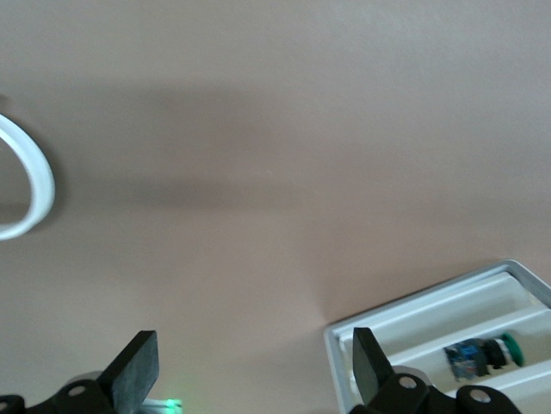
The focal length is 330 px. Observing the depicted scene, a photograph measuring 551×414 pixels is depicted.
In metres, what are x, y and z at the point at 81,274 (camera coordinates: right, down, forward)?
(-0.273, 0.089, 0.460)

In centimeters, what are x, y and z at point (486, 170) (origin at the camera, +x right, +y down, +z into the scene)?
(25.4, -4.9, 40.2)

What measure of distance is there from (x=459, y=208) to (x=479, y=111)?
0.12m

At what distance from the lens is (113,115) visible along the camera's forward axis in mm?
367

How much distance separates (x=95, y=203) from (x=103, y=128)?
0.325 ft

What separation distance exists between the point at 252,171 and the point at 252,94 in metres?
0.09

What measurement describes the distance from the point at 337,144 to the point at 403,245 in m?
0.17

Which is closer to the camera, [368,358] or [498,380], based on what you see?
[368,358]

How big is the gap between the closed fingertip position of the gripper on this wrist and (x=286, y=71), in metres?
0.28

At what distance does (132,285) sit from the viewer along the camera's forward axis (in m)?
0.47

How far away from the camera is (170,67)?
0.35 metres

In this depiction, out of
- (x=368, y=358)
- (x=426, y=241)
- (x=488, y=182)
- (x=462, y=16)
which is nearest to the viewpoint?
(x=368, y=358)

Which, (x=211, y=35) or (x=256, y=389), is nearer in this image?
(x=211, y=35)

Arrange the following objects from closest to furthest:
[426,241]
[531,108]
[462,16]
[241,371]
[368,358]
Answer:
[368,358]
[462,16]
[531,108]
[426,241]
[241,371]

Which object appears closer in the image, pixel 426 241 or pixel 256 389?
pixel 426 241

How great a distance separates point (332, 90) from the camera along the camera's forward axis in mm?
360

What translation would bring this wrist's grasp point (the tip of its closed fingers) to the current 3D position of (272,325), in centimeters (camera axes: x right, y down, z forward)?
(0.2, 11.2, 34.2)

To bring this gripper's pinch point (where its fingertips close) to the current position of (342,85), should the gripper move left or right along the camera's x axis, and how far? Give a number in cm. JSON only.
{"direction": "right", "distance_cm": 7.9}

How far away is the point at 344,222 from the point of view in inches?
16.98

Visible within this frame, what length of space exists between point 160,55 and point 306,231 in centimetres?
26.2

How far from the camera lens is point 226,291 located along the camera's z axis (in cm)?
47.6

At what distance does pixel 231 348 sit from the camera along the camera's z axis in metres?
0.53

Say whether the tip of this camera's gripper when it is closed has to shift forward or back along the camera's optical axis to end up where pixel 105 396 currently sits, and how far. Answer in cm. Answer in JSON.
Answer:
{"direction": "back", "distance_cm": 5.8}

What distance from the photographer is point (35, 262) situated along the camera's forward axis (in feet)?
1.48

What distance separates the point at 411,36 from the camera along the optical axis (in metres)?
0.34

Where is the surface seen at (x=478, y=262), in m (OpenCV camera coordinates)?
(0.278, 0.072, 0.460)

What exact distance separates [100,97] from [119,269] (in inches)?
8.92
